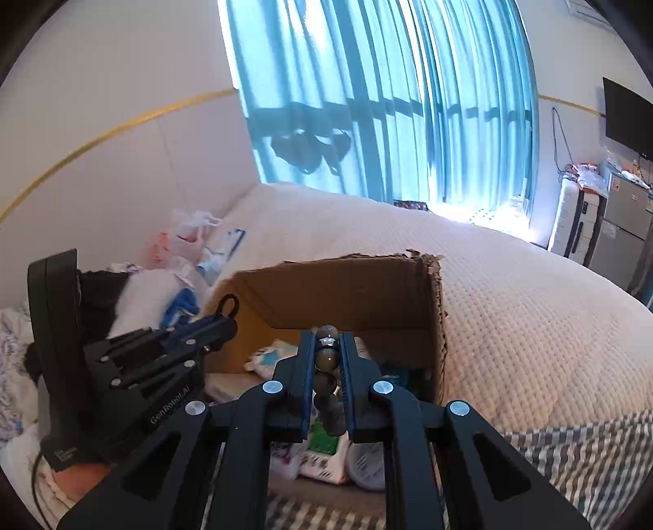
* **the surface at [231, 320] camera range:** 18.4 centimetres
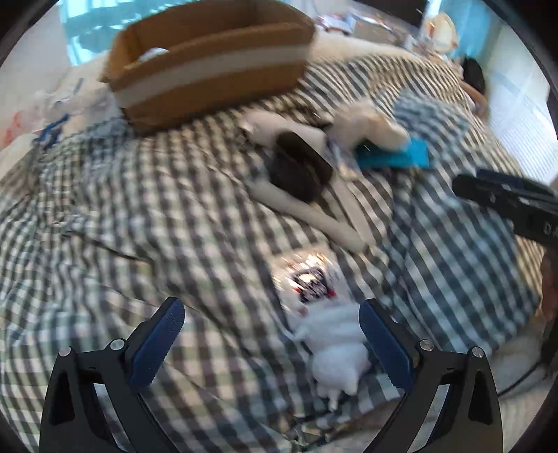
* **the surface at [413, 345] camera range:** 6.2 centimetres
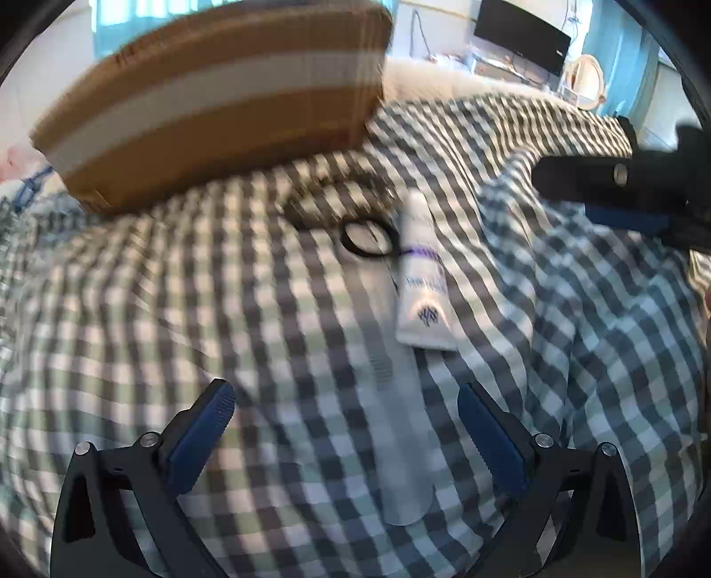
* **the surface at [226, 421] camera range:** 9.6 centimetres
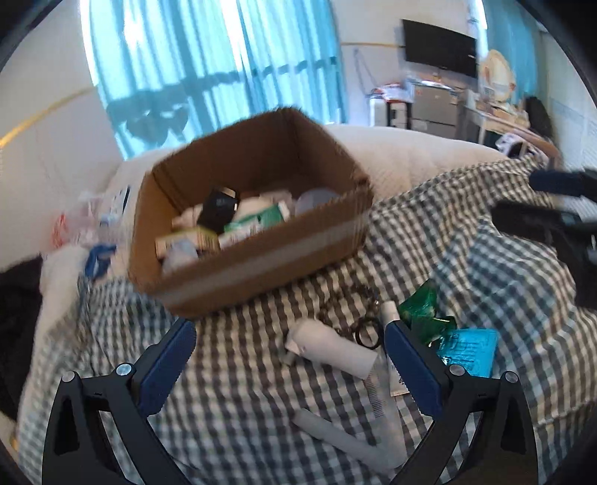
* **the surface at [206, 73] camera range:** 117.7 centimetres
